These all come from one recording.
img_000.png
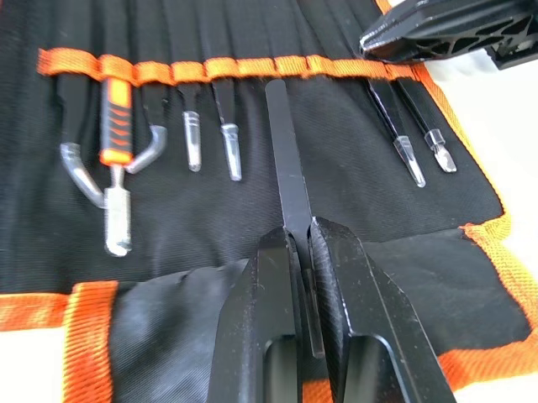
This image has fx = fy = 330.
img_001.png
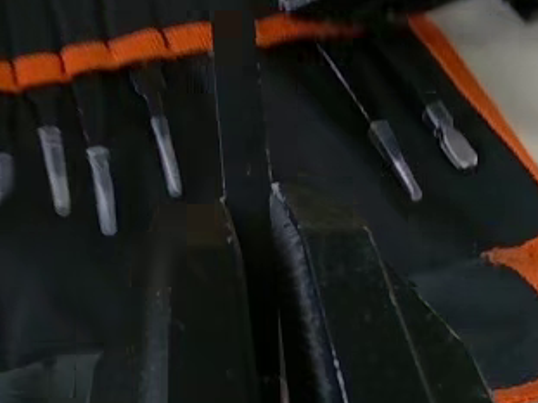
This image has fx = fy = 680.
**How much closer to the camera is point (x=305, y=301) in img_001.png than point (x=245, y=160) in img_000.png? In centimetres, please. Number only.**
6.3

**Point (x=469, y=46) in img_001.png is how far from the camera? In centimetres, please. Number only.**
23.4

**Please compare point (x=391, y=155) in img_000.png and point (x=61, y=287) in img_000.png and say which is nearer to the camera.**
point (x=61, y=287) in img_000.png

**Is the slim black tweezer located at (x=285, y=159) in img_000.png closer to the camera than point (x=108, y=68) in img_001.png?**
Yes.

